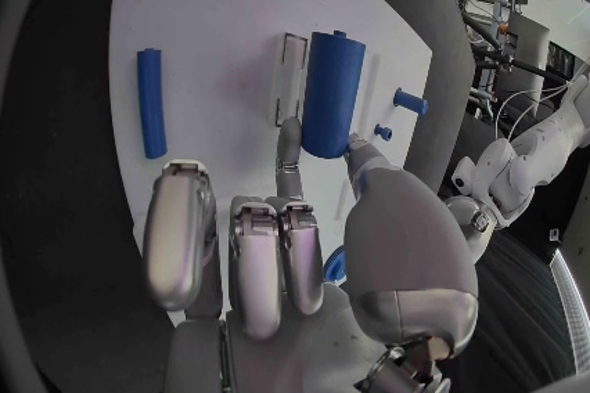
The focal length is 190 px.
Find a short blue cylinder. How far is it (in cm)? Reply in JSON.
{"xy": [335, 61], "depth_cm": 9.3}
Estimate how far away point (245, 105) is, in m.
0.12
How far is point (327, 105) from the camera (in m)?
0.10
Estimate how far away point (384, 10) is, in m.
0.17
